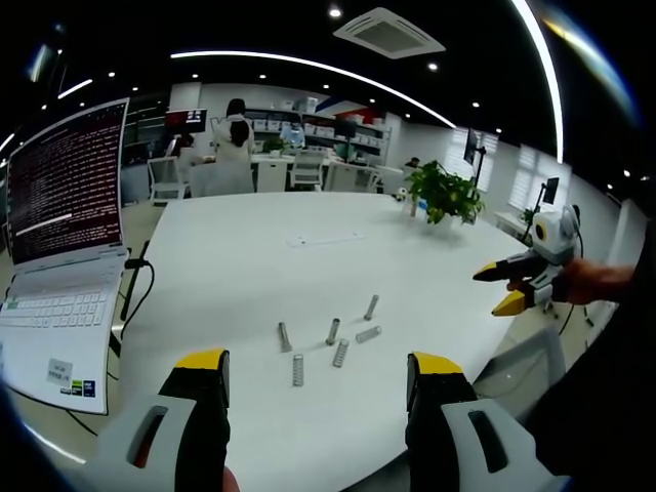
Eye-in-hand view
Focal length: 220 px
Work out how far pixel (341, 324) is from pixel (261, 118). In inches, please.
Estimated: 228.1 inches.
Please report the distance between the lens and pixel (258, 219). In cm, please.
Approximately 79.3 centimeters.
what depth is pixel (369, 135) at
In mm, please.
The depth is 5961 millimeters.
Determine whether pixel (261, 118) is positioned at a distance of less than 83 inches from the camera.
no
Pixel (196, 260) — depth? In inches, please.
The camera is 19.8 inches from pixel (196, 260).
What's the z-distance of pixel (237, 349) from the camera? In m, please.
Pixel (237, 349) sits about 0.313 meters away.
